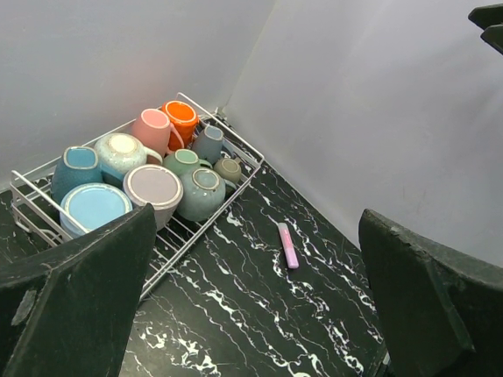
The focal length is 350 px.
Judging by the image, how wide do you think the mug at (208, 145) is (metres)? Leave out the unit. 0.059
